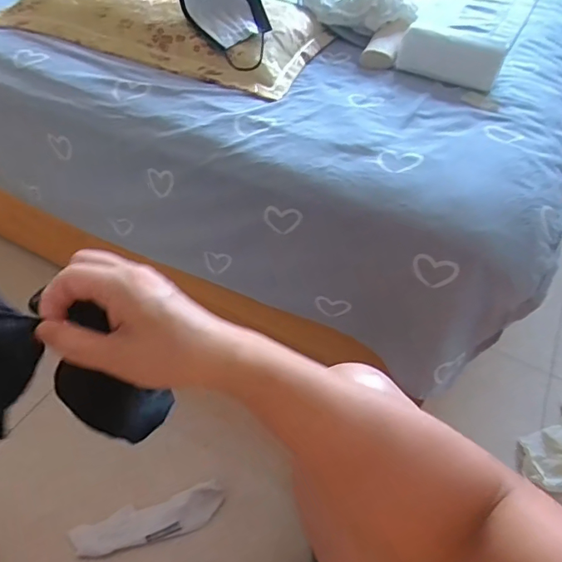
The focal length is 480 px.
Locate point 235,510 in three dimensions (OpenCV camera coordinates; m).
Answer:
(-0.072, 0.362, 0.759)

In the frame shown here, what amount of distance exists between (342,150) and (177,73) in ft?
0.989

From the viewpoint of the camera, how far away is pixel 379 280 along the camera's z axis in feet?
1.927

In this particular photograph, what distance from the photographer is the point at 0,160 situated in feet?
2.704

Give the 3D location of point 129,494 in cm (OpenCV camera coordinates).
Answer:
(-25.0, 35.2, 79.2)

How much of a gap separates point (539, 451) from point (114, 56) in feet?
3.170

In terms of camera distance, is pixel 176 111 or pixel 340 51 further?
pixel 340 51

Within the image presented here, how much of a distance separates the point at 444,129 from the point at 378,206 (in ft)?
0.560

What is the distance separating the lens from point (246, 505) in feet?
2.514

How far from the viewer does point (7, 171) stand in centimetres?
83.8

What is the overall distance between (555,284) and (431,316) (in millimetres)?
727

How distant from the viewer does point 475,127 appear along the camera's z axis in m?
0.626

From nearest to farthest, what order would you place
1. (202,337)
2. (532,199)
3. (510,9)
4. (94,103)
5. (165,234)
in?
(202,337) < (532,199) < (94,103) < (165,234) < (510,9)

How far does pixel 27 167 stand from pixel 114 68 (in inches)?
9.52

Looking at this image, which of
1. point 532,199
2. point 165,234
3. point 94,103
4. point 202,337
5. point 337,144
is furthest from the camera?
point 165,234

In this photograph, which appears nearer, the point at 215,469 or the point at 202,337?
the point at 202,337

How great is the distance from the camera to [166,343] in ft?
0.954

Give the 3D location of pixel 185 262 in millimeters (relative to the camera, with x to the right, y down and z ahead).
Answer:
(-145, -29, 733)

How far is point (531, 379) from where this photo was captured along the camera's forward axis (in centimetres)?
95.4

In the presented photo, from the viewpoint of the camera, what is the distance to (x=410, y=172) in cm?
53.9

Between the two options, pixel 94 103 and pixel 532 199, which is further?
pixel 94 103

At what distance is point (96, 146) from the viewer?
680 mm

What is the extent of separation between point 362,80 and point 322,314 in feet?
1.164
